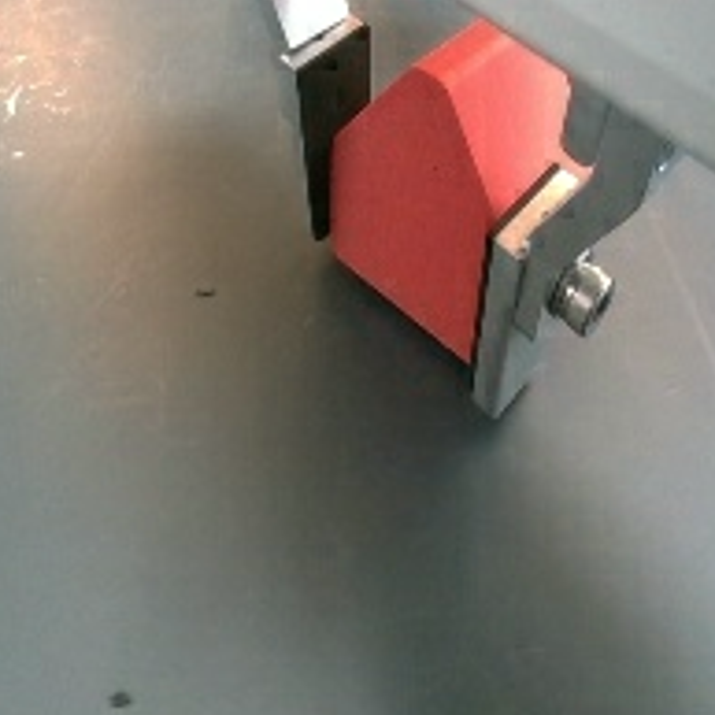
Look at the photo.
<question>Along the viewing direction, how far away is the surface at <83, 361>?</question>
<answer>Its depth is about 0.152 m.</answer>
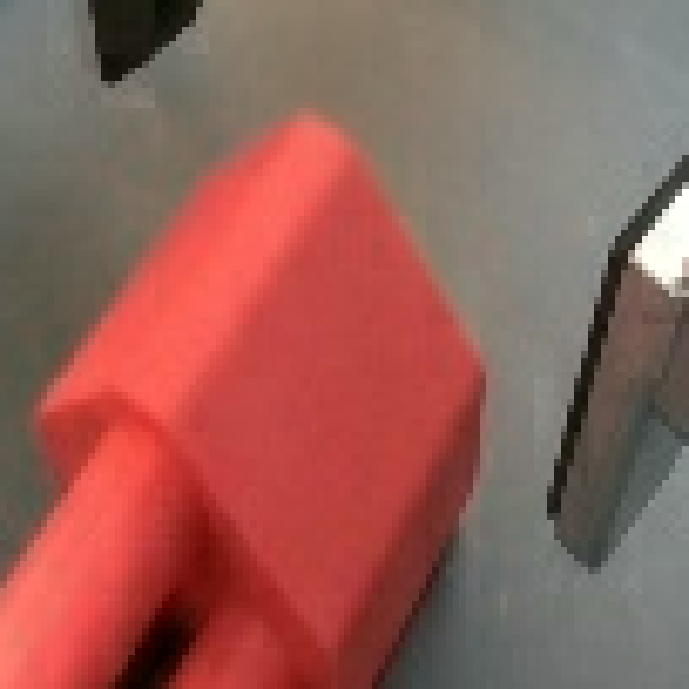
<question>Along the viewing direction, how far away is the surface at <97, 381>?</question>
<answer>Its depth is about 0.133 m.</answer>
